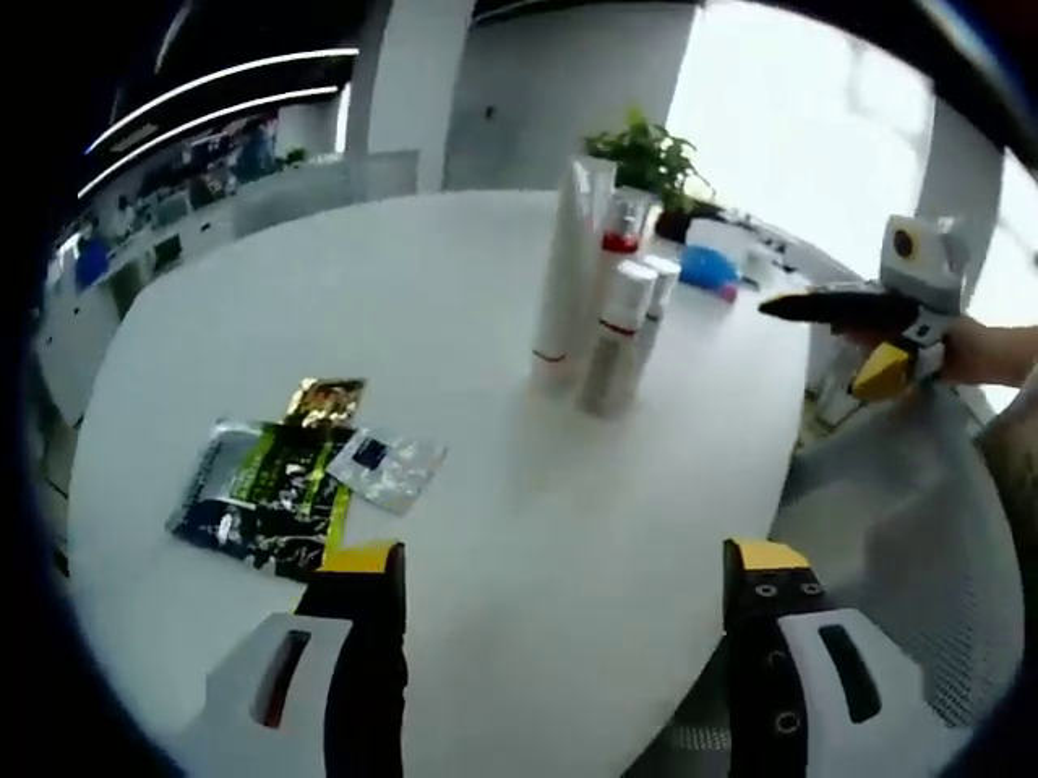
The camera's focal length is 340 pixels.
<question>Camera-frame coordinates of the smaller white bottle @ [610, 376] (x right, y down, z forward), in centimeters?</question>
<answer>[4.3, -1.6, 25.2]</answer>
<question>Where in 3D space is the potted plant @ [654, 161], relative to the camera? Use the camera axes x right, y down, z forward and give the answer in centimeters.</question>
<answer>[28.0, -65.6, 75.3]</answer>
